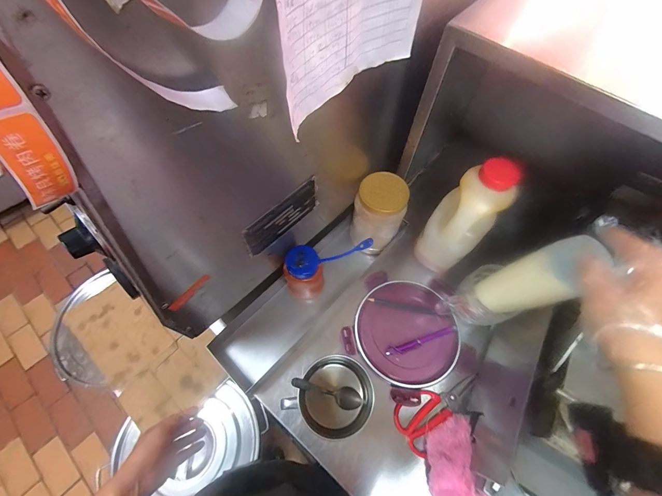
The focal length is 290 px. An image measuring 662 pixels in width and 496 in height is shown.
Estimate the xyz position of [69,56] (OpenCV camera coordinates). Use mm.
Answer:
(-135, -99, 152)

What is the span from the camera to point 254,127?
281 mm

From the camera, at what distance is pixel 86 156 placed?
0.189m

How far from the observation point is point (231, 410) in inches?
39.17

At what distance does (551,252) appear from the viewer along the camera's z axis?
0.415 m

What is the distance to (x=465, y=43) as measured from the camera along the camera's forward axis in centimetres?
37.8

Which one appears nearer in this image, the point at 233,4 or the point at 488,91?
the point at 233,4

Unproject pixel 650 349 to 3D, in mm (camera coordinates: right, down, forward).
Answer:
(264, 84, 243)

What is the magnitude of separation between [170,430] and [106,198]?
0.423 metres

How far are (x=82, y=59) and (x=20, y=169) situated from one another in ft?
0.218

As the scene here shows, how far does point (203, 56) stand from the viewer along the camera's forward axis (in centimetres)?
20.3

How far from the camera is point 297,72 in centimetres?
23.1

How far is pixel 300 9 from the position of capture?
20.2 centimetres

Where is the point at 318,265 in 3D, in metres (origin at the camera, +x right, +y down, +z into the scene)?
(-0.023, 0.032, 0.516)

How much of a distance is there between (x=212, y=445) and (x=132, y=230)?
0.882m

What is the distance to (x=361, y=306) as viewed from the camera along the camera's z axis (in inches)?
23.69

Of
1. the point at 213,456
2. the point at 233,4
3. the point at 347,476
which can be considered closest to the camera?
the point at 233,4

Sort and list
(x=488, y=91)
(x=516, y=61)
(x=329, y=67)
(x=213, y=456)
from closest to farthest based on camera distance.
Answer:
(x=329, y=67)
(x=516, y=61)
(x=488, y=91)
(x=213, y=456)

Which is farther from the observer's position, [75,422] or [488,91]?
[75,422]

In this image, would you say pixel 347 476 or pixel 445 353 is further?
pixel 445 353

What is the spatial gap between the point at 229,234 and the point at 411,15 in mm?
310

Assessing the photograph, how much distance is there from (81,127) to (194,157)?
0.271ft

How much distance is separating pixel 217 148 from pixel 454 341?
0.532 metres
